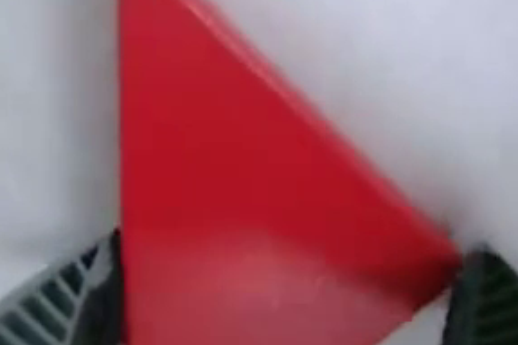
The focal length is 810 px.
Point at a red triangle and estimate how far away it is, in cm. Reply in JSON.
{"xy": [276, 259], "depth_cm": 11.6}
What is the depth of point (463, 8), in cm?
10.6
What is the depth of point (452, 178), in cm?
11.7
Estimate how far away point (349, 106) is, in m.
0.11
